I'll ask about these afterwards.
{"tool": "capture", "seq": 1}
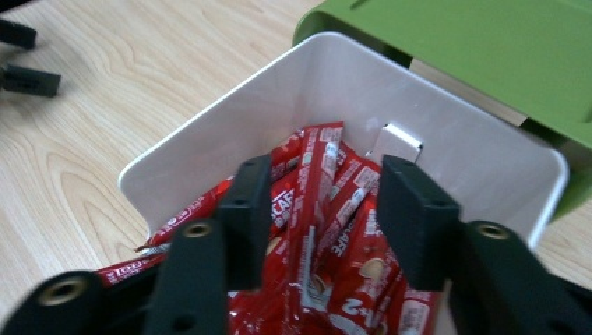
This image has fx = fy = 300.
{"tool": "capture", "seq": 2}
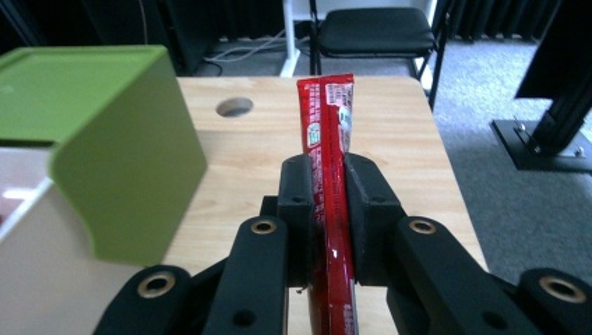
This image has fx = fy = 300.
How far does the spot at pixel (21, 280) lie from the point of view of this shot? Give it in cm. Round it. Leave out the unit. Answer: 14
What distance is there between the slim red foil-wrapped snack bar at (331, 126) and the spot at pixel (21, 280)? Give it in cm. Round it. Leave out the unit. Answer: 16
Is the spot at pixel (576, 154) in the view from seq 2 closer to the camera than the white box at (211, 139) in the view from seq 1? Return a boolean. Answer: False
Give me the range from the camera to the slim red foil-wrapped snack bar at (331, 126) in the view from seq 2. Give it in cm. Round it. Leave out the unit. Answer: 12
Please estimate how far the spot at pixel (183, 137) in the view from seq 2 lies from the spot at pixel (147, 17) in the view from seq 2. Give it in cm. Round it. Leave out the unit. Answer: 148
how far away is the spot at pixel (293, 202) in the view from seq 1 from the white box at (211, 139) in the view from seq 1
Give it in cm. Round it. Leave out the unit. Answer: 5
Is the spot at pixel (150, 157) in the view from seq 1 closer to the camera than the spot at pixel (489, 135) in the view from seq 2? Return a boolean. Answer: True
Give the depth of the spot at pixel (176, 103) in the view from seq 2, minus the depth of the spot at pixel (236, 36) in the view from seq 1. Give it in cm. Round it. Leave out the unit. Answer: -10
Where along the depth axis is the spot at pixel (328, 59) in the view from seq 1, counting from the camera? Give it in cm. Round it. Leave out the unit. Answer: 17
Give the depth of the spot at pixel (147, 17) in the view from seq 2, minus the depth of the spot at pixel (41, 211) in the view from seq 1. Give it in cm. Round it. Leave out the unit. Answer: 120
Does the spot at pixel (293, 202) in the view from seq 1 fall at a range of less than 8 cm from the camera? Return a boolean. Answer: False
